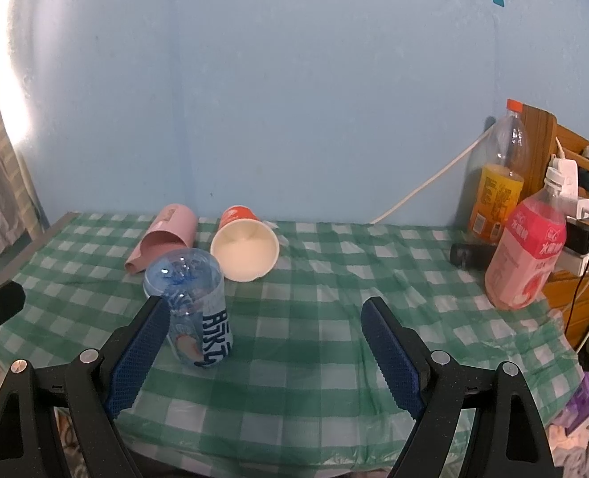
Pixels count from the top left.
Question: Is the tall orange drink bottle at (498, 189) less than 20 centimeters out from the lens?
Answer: No.

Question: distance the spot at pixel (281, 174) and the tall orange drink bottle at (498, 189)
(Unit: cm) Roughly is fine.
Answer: 37 centimeters.

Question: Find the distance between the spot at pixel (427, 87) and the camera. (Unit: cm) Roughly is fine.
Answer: 35 centimeters.

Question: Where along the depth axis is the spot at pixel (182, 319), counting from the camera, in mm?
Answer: 202 millimeters.

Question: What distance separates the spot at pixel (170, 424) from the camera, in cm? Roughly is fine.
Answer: 18 centimeters.

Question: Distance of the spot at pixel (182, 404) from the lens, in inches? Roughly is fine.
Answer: 8 inches.

